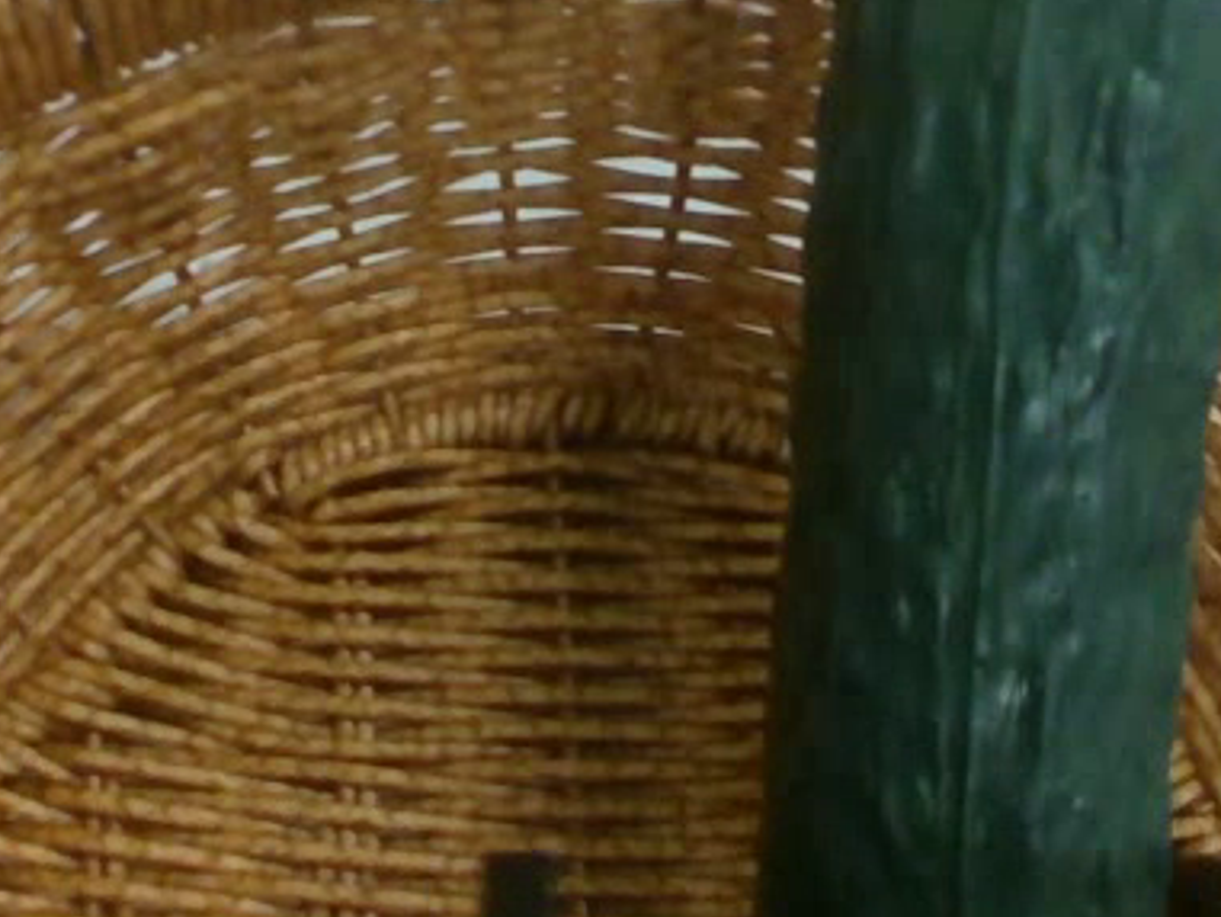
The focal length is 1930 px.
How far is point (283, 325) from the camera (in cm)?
25.7
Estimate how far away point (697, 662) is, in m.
0.26
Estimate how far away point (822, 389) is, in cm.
18.2
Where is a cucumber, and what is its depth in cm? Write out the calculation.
Position in the image: (1014, 533)
Edges: (792, 503), (1191, 542)
Size in pixels = √((1191 − 792)² + (542 − 503)²) = 401 px
True size ≈ 3.6 cm
Distance from the camera = focal length × true size / size in pixels = 1930 × 3.6 / 401 = 17.3 cm
